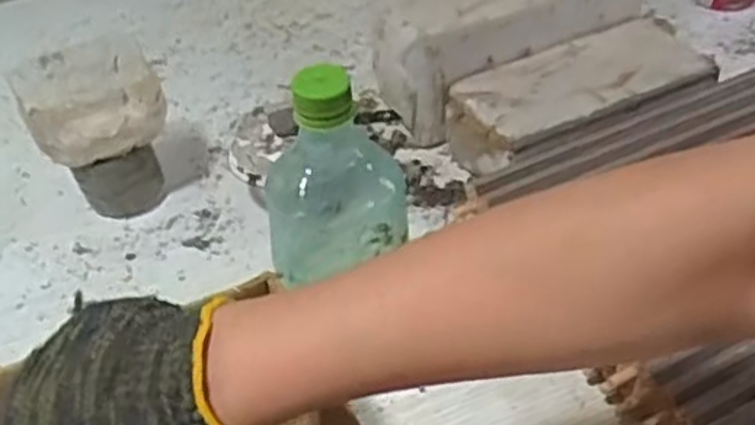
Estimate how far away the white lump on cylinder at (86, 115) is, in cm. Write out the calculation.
Edge pixels: (109, 34), (108, 218)
True size ~ 14.3 cm
Size in pixels = sqrt((109 - 108)**2 + (218 - 34)**2) = 184 px
Focal length ~ 850 px
Depth = focal length * true size / size in pixels = 850 * 14.3 / 184 = 66.1 cm
